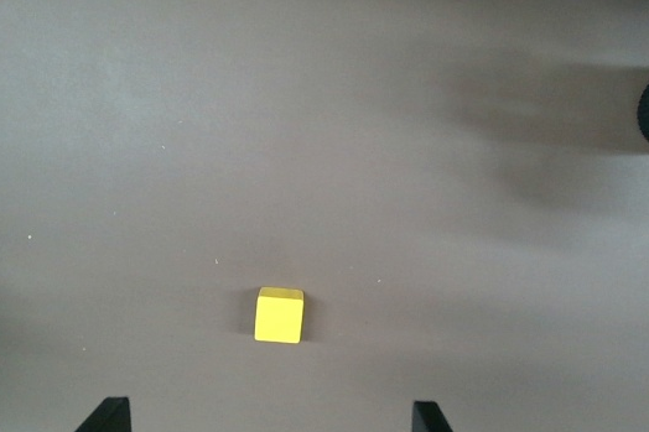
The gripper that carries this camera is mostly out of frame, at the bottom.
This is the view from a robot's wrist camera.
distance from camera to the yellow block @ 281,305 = 20 inches
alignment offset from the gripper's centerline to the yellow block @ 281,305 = 1 inch left and 2 inches down
